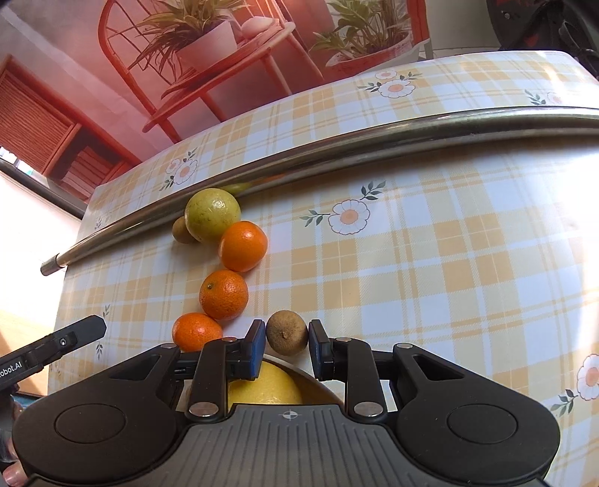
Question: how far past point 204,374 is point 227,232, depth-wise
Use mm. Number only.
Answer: 131

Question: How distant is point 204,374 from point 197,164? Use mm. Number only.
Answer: 301

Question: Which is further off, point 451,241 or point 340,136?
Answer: point 340,136

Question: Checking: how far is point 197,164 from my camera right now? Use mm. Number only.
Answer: 318

